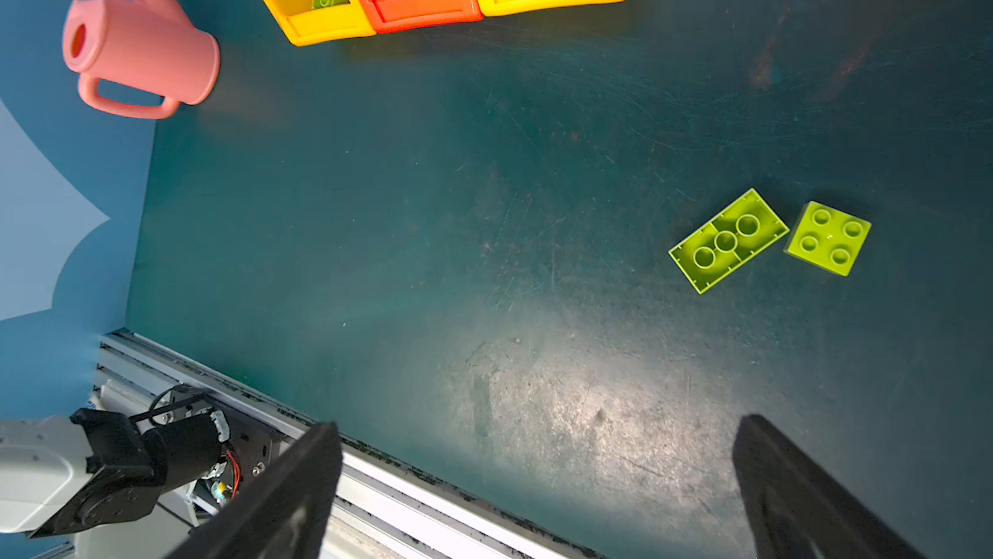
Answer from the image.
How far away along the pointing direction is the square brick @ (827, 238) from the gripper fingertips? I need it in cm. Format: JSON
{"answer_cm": 15.2}
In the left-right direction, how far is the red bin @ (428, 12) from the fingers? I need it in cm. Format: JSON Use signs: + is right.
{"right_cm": -8.8}
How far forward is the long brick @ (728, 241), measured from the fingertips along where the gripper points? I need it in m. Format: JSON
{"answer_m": 0.172}
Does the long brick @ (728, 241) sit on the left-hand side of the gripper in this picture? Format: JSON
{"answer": false}
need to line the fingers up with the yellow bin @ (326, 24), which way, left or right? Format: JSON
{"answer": "left"}
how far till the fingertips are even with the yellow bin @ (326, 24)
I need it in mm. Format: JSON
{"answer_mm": 387}
